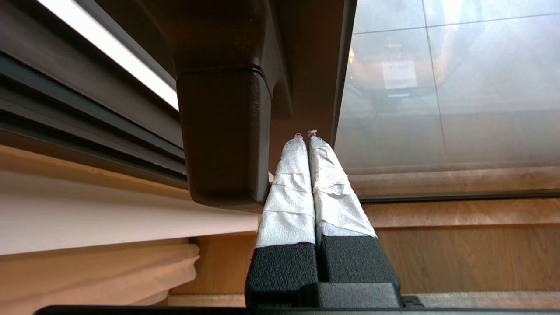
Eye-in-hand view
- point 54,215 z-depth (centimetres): 24.0
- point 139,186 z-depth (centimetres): 34.6
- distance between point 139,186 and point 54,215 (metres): 0.109
